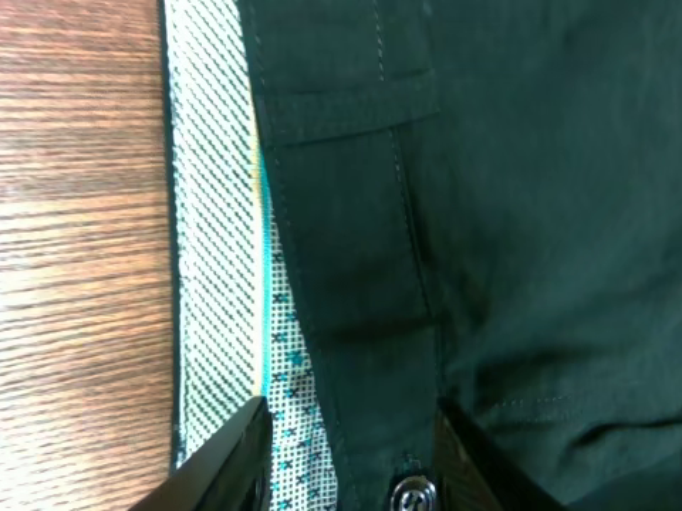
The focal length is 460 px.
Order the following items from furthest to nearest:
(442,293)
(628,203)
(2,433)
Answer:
(628,203)
(442,293)
(2,433)

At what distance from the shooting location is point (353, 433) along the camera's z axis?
12.4 cm

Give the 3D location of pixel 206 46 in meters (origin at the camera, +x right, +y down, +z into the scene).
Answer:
(-0.031, -0.048, 0.106)

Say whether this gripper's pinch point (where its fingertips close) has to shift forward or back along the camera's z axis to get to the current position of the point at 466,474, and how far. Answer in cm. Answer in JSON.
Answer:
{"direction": "back", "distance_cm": 2.8}

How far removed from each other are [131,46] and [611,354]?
17.8 centimetres

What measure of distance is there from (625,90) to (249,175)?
13.5 cm

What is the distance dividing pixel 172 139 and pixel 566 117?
120mm

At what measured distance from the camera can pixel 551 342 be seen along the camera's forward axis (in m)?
0.152

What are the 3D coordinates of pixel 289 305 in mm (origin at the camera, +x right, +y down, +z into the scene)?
(-13, 13, 118)

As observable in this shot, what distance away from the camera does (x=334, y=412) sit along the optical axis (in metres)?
0.121

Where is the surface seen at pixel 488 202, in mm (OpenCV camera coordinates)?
(44, -16, 137)

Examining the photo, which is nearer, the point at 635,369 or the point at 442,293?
the point at 442,293

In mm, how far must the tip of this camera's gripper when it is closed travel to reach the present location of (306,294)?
34

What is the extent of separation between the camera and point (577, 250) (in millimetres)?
154

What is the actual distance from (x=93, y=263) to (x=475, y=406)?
0.113 metres

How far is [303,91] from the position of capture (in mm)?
111

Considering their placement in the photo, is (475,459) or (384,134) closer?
(475,459)

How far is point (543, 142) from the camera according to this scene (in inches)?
5.66

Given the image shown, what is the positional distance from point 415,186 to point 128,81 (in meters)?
0.075

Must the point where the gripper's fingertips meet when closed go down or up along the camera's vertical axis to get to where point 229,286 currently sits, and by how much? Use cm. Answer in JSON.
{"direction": "up", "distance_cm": 2.6}

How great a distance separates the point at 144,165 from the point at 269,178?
2.8cm

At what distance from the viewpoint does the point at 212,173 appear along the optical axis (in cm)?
11.0

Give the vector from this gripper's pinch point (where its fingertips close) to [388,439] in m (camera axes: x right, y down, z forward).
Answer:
(0.011, 0.017, 0.032)

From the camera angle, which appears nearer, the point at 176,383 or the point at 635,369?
the point at 176,383

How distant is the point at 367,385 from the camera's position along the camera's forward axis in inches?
4.85

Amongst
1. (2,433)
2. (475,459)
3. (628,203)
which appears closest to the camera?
(475,459)

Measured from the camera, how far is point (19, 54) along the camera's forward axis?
0.311ft
